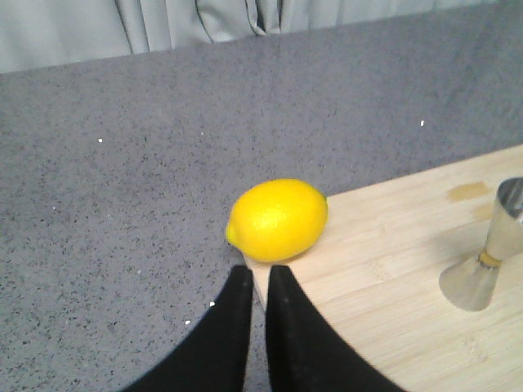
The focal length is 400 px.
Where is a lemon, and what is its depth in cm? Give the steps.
Position in the image: (279, 218)
Opposite edges: (248, 256), (306, 182)
Size in pixels = √((306 − 248)² + (256 − 182)²) = 94 px
True size ≈ 7.7 cm
Depth = focal length × true size ÷ size in pixels = 400 × 7.7 ÷ 94 = 32.8 cm
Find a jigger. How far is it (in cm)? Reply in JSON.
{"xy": [467, 283], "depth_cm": 31.8}
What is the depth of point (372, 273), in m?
0.35
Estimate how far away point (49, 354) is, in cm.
31.2
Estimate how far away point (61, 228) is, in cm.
38.6
